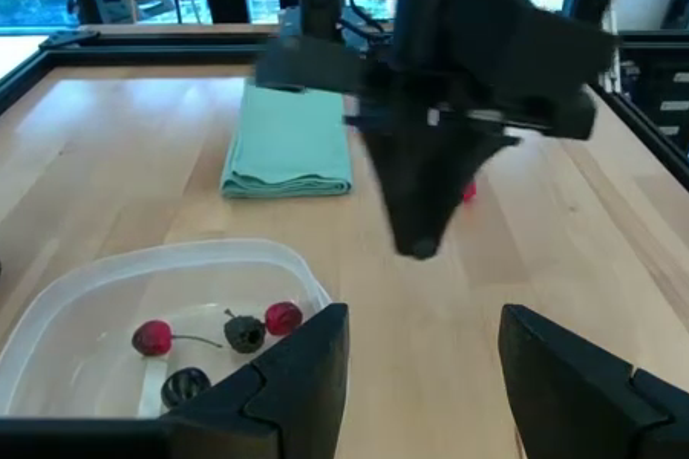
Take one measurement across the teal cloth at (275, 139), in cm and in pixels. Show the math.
Real size ≈ 10.8 cm
Edges: (235, 139), (346, 139)
Size in the image = 346 − 235 = 111 px
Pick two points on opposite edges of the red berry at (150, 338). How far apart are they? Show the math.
Real size ≈ 2.4 cm
Edges: (132, 338), (172, 338)
Size in the image = 172 − 132 = 40 px
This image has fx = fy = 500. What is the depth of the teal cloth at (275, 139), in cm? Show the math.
Depth = focal length × real size ÷ size in the image = 500 × 10.8 ÷ 111 = 48.6 cm
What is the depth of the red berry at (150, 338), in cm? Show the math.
Depth = focal length × real size ÷ size in the image = 500 × 2.4 ÷ 40 = 30.0 cm
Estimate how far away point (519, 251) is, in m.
0.395
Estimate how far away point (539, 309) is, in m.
0.347
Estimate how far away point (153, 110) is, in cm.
56.3
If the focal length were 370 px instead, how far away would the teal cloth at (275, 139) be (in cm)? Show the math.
Depth = focal length × real size ÷ size in the image = 370 × 10.8 ÷ 111 = 36.0 cm
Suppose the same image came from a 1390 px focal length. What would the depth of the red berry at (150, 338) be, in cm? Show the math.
Depth = focal length × real size ÷ size in the image = 1390 × 2.4 ÷ 40 = 83.4 cm
